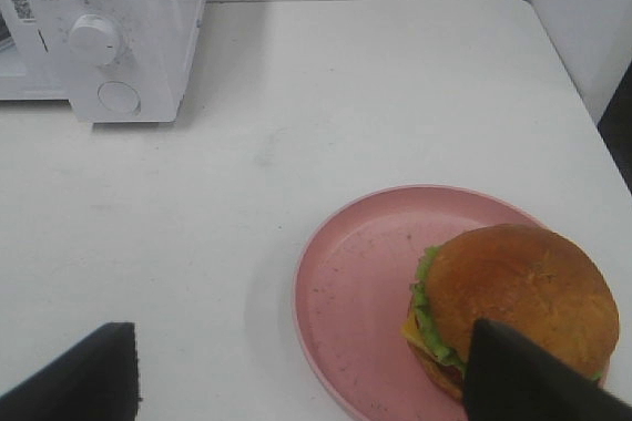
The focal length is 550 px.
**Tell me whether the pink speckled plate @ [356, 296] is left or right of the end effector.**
For the pink speckled plate, it's right.

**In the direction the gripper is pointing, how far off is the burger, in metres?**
Still 0.161 m.

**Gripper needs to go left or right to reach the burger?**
Going by the photo, right.

